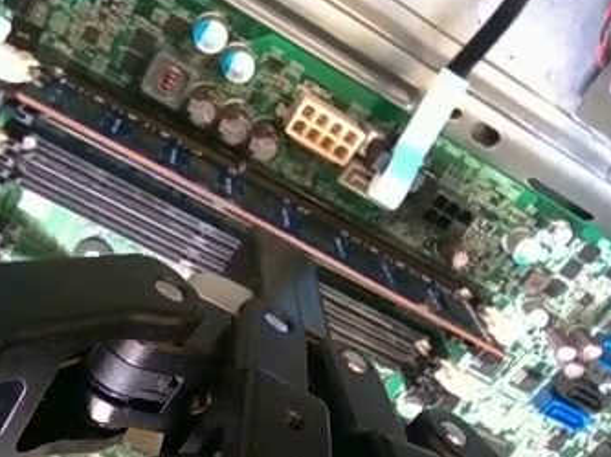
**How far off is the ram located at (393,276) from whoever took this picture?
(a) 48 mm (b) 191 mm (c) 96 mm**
(b) 191 mm

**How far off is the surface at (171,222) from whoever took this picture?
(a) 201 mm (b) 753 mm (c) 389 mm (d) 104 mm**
(a) 201 mm

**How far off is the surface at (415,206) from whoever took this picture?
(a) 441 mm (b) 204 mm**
(b) 204 mm

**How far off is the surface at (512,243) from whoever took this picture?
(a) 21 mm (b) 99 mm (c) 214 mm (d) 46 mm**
(c) 214 mm

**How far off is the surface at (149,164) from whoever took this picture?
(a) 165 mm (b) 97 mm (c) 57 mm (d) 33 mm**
(a) 165 mm

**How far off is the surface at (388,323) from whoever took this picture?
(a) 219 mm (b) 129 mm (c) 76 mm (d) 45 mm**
(a) 219 mm

